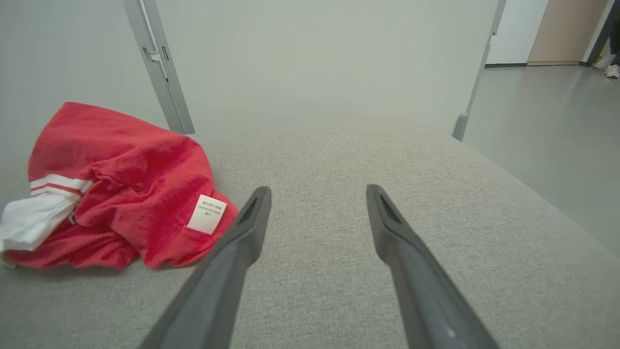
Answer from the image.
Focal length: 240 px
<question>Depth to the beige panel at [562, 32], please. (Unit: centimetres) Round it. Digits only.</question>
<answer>294</answer>
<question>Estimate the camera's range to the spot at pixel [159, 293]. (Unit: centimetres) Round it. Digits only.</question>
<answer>19</answer>
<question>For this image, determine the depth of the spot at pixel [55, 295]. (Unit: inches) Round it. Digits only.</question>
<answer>7</answer>
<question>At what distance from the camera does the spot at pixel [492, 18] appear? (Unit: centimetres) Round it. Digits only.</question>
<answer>71</answer>
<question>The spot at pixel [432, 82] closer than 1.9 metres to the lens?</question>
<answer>yes</answer>
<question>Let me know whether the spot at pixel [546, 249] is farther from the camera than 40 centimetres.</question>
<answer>no</answer>
